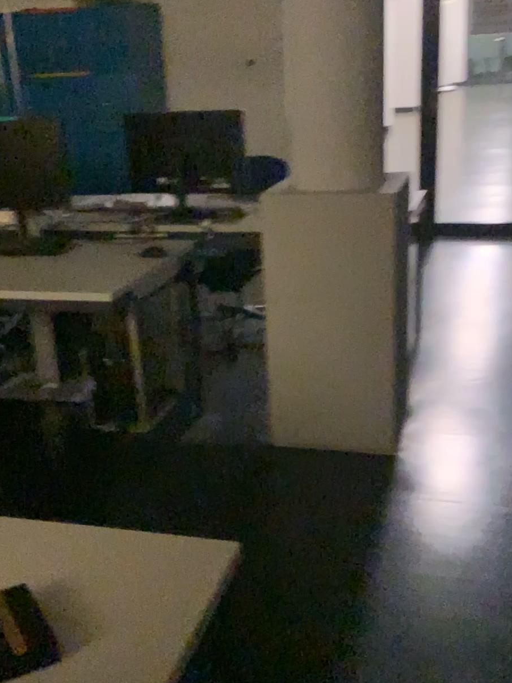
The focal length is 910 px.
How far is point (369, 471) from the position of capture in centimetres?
324

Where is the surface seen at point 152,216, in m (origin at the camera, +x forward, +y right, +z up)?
(3.98, -0.45, 0.55)

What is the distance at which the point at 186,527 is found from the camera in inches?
114

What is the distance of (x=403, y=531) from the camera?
9.27 ft

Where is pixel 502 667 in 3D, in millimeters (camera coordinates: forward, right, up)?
(2208, 585, -778)

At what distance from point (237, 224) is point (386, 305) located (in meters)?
0.98

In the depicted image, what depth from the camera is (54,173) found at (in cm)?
351

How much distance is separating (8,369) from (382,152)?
2105 millimetres

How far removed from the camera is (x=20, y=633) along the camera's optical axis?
115 cm

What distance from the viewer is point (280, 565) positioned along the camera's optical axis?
265 centimetres

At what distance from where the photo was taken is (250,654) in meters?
1.78

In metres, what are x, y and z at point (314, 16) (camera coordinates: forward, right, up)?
(2.98, 0.19, 1.06)

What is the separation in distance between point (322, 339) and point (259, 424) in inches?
21.2

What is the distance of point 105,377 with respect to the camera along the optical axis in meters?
3.33

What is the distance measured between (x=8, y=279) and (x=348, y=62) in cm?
138

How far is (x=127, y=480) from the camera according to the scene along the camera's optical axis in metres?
3.24

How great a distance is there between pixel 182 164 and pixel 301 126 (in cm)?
96
